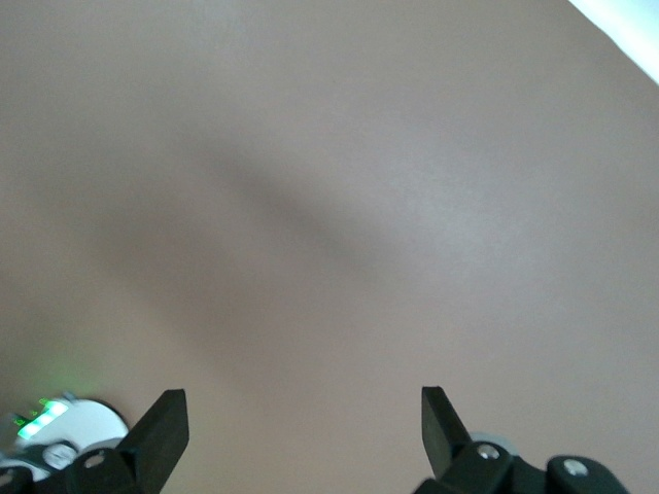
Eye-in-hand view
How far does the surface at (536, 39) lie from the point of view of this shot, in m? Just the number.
0.539

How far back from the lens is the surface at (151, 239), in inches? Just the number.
25.4

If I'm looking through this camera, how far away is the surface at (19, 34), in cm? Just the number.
63.3

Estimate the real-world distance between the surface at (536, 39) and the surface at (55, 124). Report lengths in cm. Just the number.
74.3

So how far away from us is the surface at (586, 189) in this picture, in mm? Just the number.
552

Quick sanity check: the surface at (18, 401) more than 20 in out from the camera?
Yep

